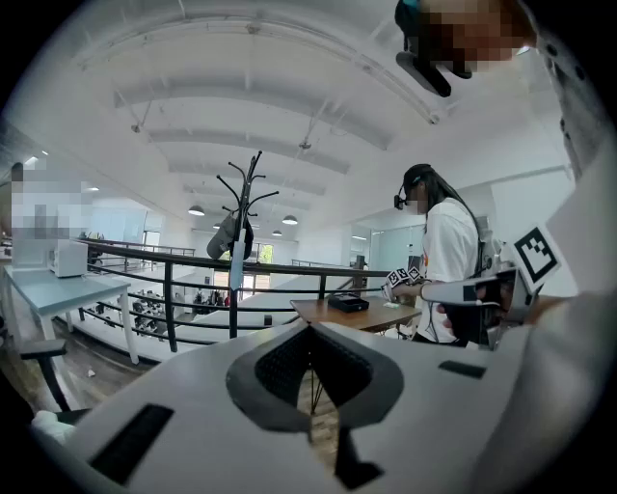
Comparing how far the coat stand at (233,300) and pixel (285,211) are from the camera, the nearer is the coat stand at (233,300).
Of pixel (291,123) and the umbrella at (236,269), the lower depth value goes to the umbrella at (236,269).
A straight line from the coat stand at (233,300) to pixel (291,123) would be three hundred fifty-one centimetres long.
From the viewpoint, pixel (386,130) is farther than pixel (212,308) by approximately one hundred seven centimetres.
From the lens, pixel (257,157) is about eighty centimetres away.
